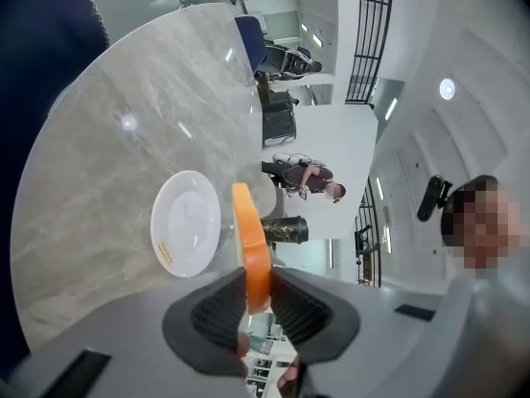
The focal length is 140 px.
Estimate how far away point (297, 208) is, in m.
3.07
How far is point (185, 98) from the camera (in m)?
0.19
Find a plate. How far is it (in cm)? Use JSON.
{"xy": [185, 222], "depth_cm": 19.0}
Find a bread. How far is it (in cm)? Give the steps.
Location: (253, 239)
Edges: (241, 249), (267, 245)
Apparent size = sqrt((267 - 241)^2 + (249 - 245)^2) = 26 px
Physical size ≈ 1.9 cm
Distance from the camera = focal length * physical size / apparent size = 140 * 1.9 / 26 = 10.2 cm
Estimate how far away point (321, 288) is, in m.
0.07
